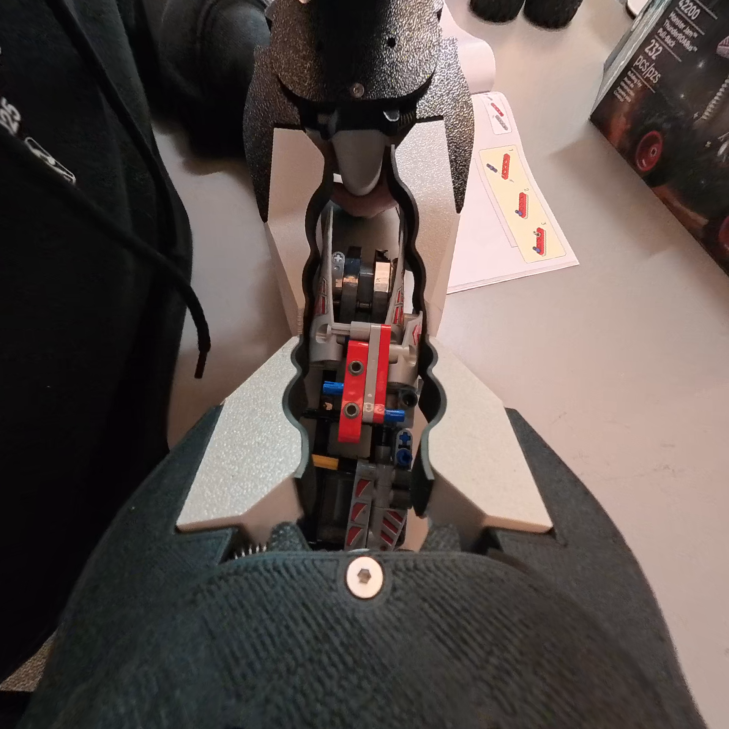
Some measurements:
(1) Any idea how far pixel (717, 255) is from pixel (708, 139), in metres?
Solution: 0.086 m
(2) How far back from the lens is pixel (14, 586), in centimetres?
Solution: 13.3 cm
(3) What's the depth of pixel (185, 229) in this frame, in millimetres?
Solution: 228 mm
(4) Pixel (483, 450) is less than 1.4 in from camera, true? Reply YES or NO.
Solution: NO
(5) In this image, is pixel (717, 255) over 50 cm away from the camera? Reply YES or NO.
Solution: NO
